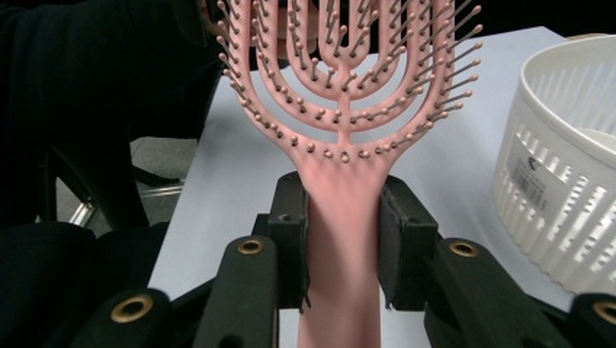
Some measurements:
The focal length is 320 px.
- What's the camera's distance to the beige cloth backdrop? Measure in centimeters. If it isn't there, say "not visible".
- not visible
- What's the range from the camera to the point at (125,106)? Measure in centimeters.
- around 30.4 cm
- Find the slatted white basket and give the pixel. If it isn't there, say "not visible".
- (558,180)
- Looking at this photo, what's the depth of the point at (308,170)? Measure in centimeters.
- around 7.5 cm
